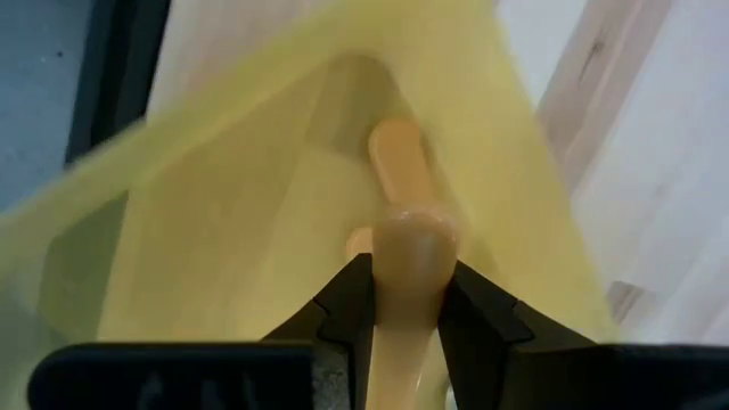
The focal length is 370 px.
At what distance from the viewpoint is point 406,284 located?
0.085 metres

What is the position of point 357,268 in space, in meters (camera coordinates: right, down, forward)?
(-0.003, 0.015, 0.092)

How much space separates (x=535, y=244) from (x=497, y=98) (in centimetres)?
7.3

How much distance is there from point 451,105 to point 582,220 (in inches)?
3.55

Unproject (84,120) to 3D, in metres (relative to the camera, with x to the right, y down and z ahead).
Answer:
(-0.098, -0.030, 0.125)

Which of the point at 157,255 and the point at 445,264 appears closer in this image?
the point at 445,264

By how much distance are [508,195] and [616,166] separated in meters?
0.056

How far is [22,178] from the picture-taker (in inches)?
5.04

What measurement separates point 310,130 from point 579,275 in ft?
0.503

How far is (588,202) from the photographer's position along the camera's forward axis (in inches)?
6.90

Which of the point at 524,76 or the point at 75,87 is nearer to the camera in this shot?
the point at 75,87

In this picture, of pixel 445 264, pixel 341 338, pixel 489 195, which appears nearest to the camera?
pixel 341 338

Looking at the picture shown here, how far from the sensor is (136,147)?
0.130 meters

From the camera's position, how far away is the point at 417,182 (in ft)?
0.494

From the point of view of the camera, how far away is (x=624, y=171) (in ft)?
0.569

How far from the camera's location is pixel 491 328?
0.065m

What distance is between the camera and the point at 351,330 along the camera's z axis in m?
0.063
